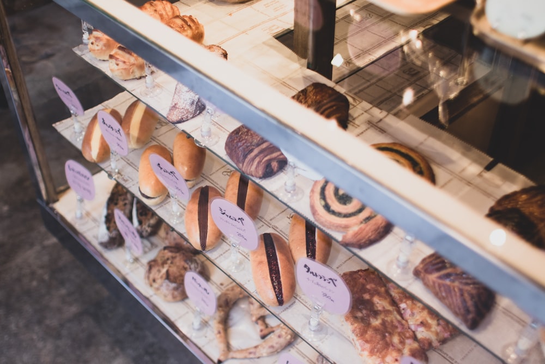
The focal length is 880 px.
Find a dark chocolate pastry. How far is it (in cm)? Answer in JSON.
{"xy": [254, 153], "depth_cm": 128.7}
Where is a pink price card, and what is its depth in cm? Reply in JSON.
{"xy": [324, 286], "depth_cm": 125.3}
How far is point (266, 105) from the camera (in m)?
1.044
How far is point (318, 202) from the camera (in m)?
1.224
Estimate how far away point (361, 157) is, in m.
0.979
